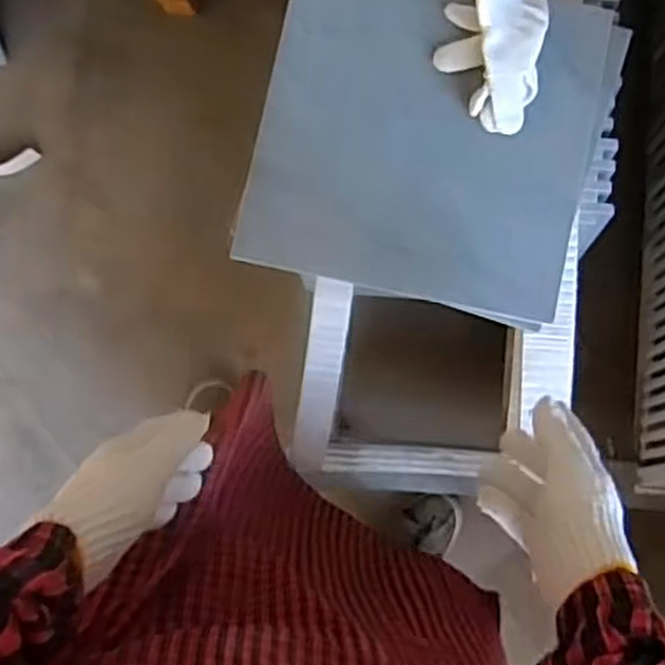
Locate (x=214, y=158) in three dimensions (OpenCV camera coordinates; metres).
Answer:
(-0.181, -0.275, 1.263)

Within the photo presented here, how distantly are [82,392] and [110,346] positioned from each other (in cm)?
8.1

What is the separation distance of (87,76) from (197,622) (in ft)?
3.143

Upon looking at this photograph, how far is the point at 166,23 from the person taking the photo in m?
1.241

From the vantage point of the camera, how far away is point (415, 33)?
746 mm

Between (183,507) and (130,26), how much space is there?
0.881 m

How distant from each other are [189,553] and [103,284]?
28.93 inches

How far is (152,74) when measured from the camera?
1249mm

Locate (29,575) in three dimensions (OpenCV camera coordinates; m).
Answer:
(-0.151, 0.120, 0.425)

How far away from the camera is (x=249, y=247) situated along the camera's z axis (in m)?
0.762

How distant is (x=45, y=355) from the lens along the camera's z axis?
50.38 inches

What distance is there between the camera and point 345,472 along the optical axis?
1.013 meters

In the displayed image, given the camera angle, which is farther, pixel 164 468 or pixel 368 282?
pixel 368 282

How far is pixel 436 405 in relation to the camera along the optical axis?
1.102 m

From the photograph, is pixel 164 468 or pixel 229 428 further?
pixel 229 428

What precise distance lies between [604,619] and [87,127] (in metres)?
1.075

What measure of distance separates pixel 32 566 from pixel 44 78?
1017 millimetres

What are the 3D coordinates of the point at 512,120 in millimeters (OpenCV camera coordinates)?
(167, -196, 729)

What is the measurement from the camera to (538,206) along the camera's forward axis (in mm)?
744

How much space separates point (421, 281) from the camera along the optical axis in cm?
77.5
